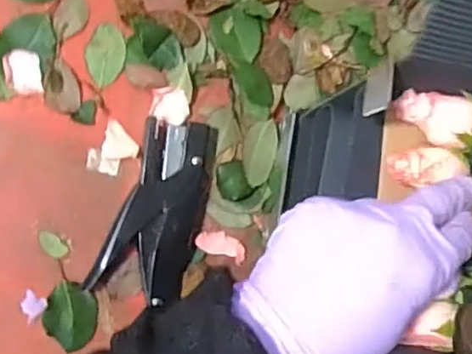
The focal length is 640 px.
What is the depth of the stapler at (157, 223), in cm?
49.0
